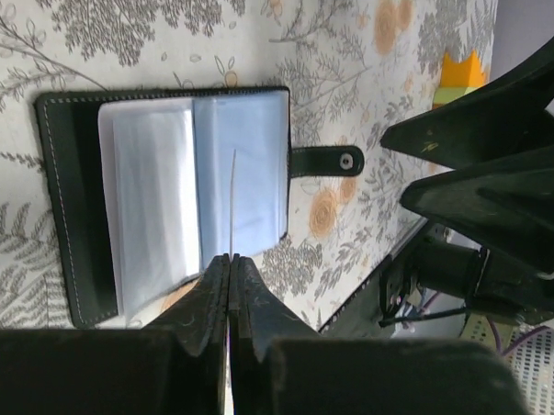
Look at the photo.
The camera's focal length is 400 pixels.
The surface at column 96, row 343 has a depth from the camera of 1.2 in.
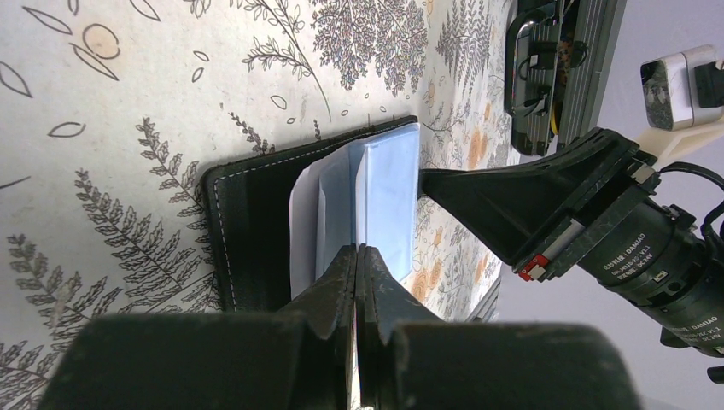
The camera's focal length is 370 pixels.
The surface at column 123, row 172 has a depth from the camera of 3.6 in.
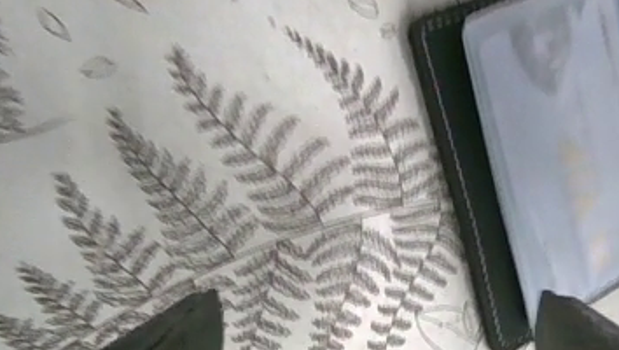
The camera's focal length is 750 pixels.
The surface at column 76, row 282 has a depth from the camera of 6.8 in.
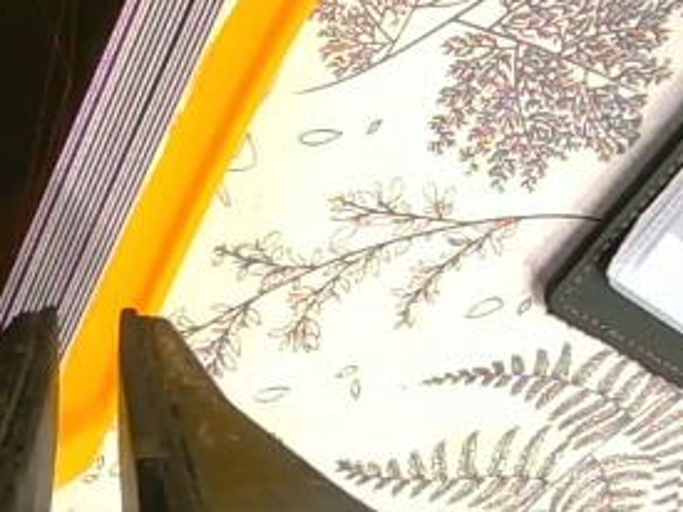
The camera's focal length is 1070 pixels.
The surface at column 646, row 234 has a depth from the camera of 9.7 in.
